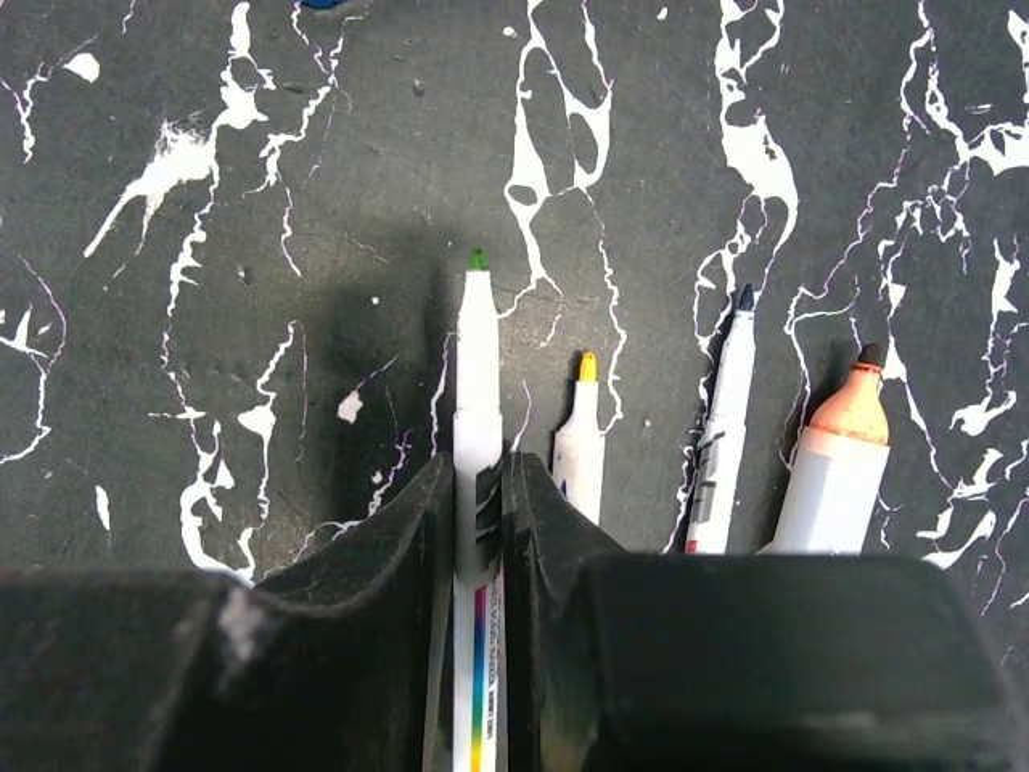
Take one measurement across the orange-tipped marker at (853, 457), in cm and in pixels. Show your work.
True size ≈ 2.3 cm
Edge pixels: (799, 440), (883, 467)
Apparent size = sqrt((883 - 799)^2 + (467 - 440)^2) = 88 px
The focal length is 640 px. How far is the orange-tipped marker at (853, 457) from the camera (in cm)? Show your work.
Distance = focal length * true size / apparent size = 640 * 2.3 / 88 = 16.7 cm
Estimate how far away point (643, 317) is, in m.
0.162
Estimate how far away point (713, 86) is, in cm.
15.9
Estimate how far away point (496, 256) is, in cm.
15.3
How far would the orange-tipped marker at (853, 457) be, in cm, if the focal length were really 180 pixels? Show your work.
Distance = focal length * true size / apparent size = 180 * 2.3 / 88 = 4.7 cm
